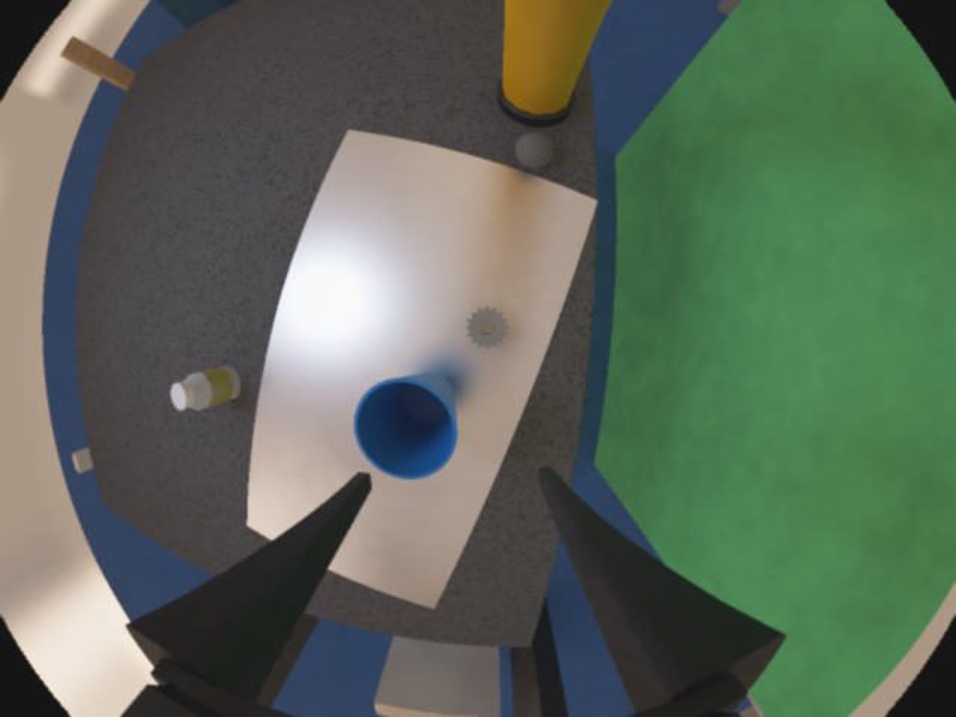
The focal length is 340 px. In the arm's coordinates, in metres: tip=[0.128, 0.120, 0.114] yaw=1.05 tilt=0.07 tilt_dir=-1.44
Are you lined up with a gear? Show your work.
Gear: pixel (477, 327)
Spot straight below the gripper: (473, 388)
Error right in the picture ≈ 0.007 m
Error up in the picture ≈ 0.063 m
Picture right, in the arm's axes = (cos(yaw), sin(yaw)) = (cos(1.05), sin(1.05)) = (0.498, 0.867)
Picture up, in the arm's axes = (-sin(yaw), cos(yaw)) = (-0.867, 0.498)
Move = error right · picture right + error up · picture up = 0.007 · (0.498, 0.867) + 0.063 · (-0.867, 0.498) = (-0.051, 0.037) m
New position = tip + move = (0.128, 0.120) + (-0.051, 0.037) = (0.077, 0.157) m
Distance to move = √((-0.051)² + 0.037²) = 0.063 m
Lined up (within 0.02 m)? 0.063 ≥ 0.02, so no
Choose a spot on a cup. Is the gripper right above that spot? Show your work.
Cup: pixel (408, 424)
Spot straight below the gripper: (473, 388)
Error right in the picture ≈ -0.066 m
Error up in the picture ≈ -0.032 m
Picture right, in the arm's axes = (cos(yaw), sin(yaw)) = (cos(1.05), sin(1.05)) = (0.498, 0.867)
Picture up, in the arm's axes = (-sin(yaw), cos(yaw)) = (-0.867, 0.498)
Move = error right · picture right + error up · picture up = -0.066 · (0.498, 0.867) + (-0.032) · (-0.867, 0.498) = (-0.005, -0.073) m
New position = tip + move = (0.128, 0.120) + (-0.005, -0.073) = (0.123, 0.047) m
Distance to move = √((-0.005)² + (-0.073)²) = 0.073 m
Lined up (within 0.02 m)? 0.073 ≥ 0.02, so no
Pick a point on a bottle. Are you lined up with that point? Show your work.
Bottle: pixel (206, 389)
Spot straight below the gripper: (473, 388)
Error right in the picture ≈ -0.302 m
Error up in the picture ≈ 0.014 m
Picture right, in the arm's axes = (cos(yaw), sin(yaw)) = (cos(1.05), sin(1.05)) = (0.498, 0.867)
Picture up, in the arm's axes = (-sin(yaw), cos(yaw)) = (-0.867, 0.498)
Move = error right · picture right + error up · picture up = -0.302 · (0.498, 0.867) + 0.014 · (-0.867, 0.498) = (-0.163, -0.255) m
New position = tip + move = (0.128, 0.120) + (-0.163, -0.255) = (-0.035, -0.135) m
Distance to move = √((-0.163)² + (-0.255)²) = 0.303 m
Lined up (within 0.02 m)? 0.303 ≥ 0.02, so no
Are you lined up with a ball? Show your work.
Ball: pixel (534, 150)
Spot straight below the gripper: (473, 388)
Error right in the picture ≈ 0.070 m
Error up in the picture ≈ 0.240 m
Picture right, in the arm's axes = (cos(yaw), sin(yaw)) = (cos(1.05), sin(1.05)) = (0.498, 0.867)
Picture up, in the arm's axes = (-sin(yaw), cos(yaw)) = (-0.867, 0.498)
Move = error right · picture right + error up · picture up = 0.070 · (0.498, 0.867) + 0.240 · (-0.867, 0.498) = (-0.173, 0.180) m
New position = tip + move = (0.128, 0.120) + (-0.173, 0.180) = (-0.045, 0.300) m
Distance to move = √((-0.173)² + 0.180²) = 0.250 m
Lined up (within 0.02 m)? 0.250 ≥ 0.02, so no
